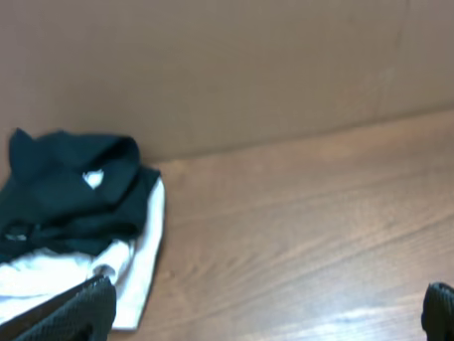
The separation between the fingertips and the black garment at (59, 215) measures 41 cm.
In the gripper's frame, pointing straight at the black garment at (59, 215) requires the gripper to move down.
